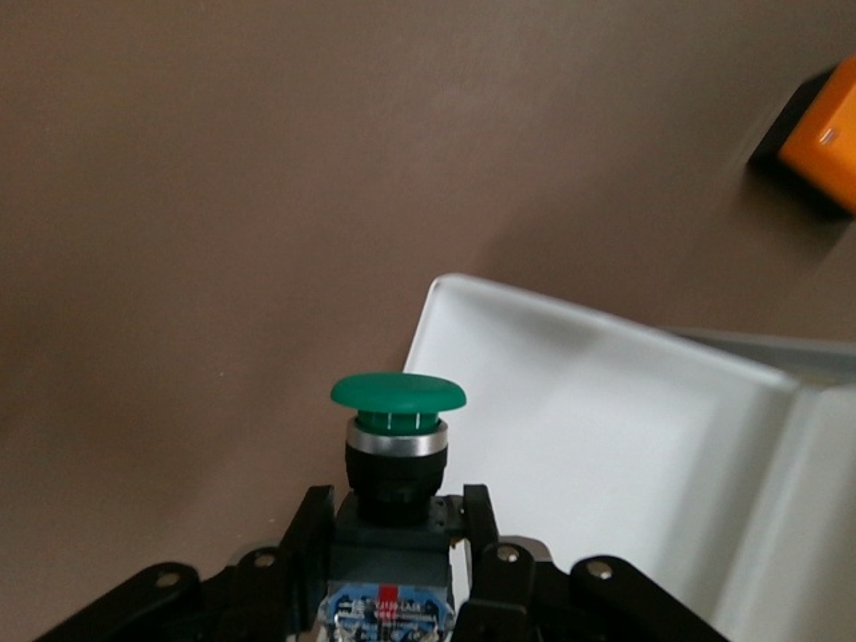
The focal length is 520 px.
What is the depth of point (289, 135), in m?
0.345
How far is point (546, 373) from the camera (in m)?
0.285
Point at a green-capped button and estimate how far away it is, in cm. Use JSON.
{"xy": [396, 404], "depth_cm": 13.3}
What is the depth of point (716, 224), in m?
0.366
